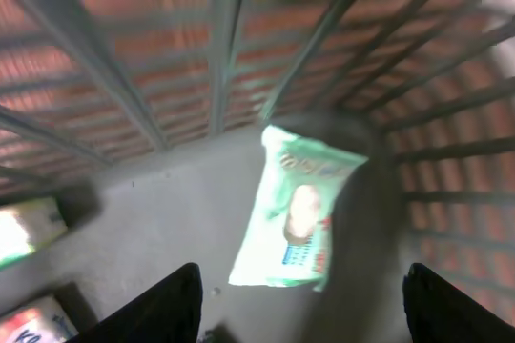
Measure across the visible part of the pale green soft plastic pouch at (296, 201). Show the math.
True size ≈ 12.1 cm
Endpoints: (269, 285), (316, 140)
Size in the image = √((316 - 269)² + (285 - 140)²) = 152 px
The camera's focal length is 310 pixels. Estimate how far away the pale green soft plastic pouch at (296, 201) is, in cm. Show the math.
Distance = focal length · true size / size in the image = 310 · 12.1 / 152 = 24.7 cm
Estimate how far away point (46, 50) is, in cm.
6.9
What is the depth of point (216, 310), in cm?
23.9
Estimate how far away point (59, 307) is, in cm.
20.1
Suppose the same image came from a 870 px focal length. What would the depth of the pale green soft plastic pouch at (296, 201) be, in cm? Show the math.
Distance = focal length · true size / size in the image = 870 · 12.1 / 152 = 69.3 cm
